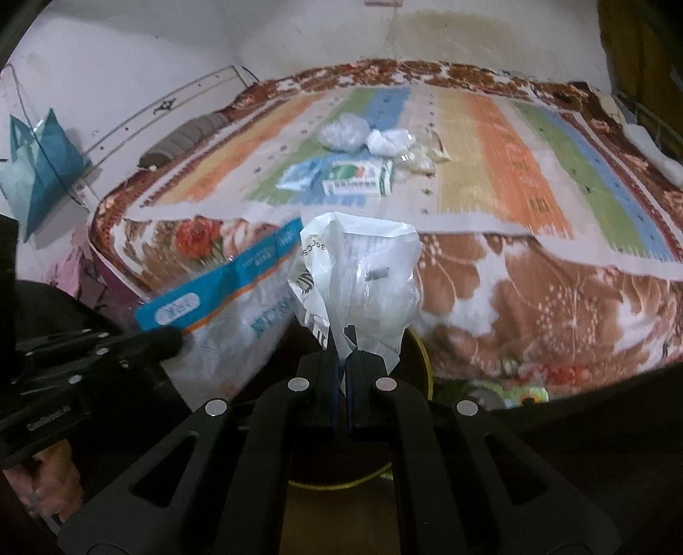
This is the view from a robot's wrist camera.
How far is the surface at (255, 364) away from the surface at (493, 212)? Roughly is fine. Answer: 33 centimeters
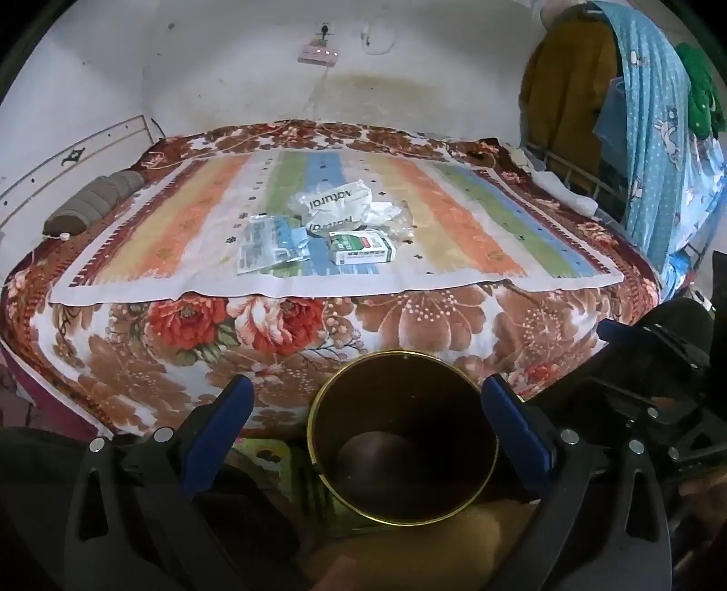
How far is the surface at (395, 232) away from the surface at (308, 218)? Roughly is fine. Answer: 17 centimeters
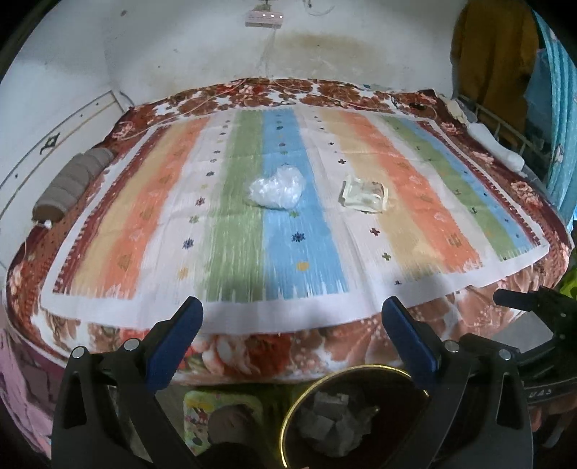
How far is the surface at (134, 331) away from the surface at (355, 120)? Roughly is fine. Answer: 94 centimeters
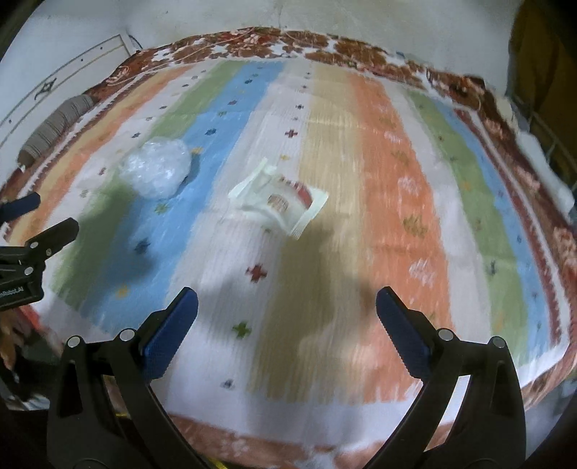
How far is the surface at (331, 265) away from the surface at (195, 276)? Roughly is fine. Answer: 14 centimeters
